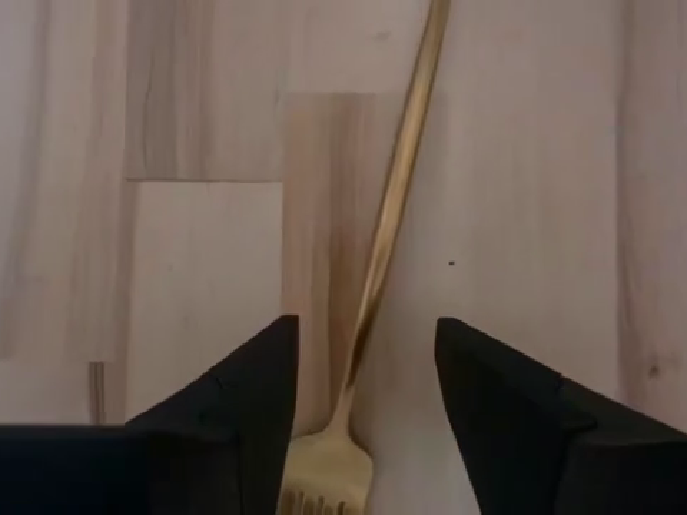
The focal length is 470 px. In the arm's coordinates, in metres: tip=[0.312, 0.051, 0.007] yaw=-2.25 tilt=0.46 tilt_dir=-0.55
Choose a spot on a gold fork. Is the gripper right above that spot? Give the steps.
Gold fork: at (377, 286)
Spot straight below the gripper: (375, 338)
Offset right in the image ≈ 0.001 m
Offset up in the image ≈ 0.015 m
Image right, in the arm's axes = (cos(yaw), sin(yaw)) = (cos(-2.25), sin(-2.25)) = (-0.628, -0.778)
Image up, in the arm's axes = (-sin(yaw), cos(yaw)) = (0.778, -0.628)
Move = offset right × image right + offset up × image up = 0.001 × (-0.628, -0.778) + 0.015 × (0.778, -0.628) = (0.011, -0.010) m
New position = tip + move = (0.312, 0.051) + (0.011, -0.010) = (0.323, 0.041) m
Distance to move = √(0.011² + (-0.010)²) = 0.015 m
Lined up (within 0.02 m)? 0.015 < 0.02, so yes
